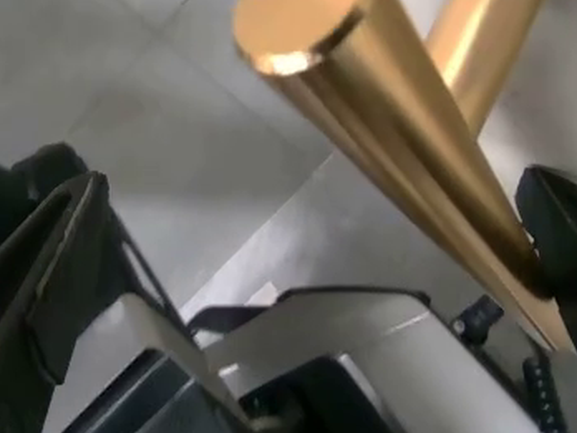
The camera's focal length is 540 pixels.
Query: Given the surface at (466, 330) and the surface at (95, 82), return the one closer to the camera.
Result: The surface at (466, 330)
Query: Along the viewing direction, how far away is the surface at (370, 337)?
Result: 60.5 centimetres
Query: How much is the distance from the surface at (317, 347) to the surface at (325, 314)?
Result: 4.0 centimetres
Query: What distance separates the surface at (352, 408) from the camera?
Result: 59.2 centimetres
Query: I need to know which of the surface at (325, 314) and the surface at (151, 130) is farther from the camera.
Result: The surface at (151, 130)
